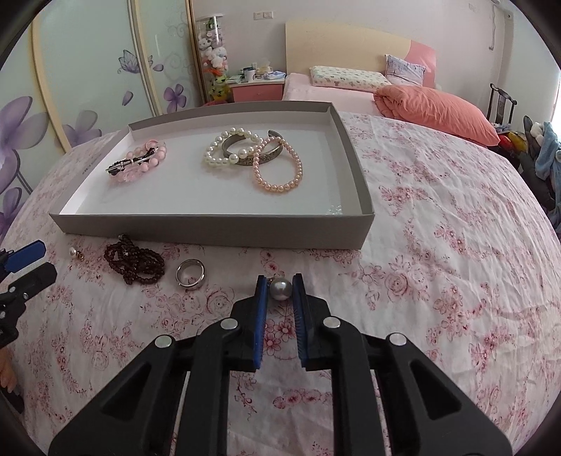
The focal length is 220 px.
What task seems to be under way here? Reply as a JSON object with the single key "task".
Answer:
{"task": "sorting jewellery into a tray"}
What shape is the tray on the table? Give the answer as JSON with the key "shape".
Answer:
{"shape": "rectangular"}
How far back from the lens is the spot at x=438, y=246, in centimetres?
Answer:
13.9
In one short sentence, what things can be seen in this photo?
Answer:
There is a tray with bracelets, a few loose pieces of jewellery, black grippers, a patterned tabletop, and a bed with pillows in the background.
The grey tray at x=210, y=228 and the spot at pixel x=324, y=59: which of them is farther from the lens?
Answer:
spot at pixel x=324, y=59
Checking: how far is the spot at x=438, y=246 from the spot at x=252, y=154, in centimetres?
Answer:
18.5
Which is the more faraway one, the grey pearl earring at x=281, y=288 or the spot at x=252, y=154?
Answer:
spot at x=252, y=154
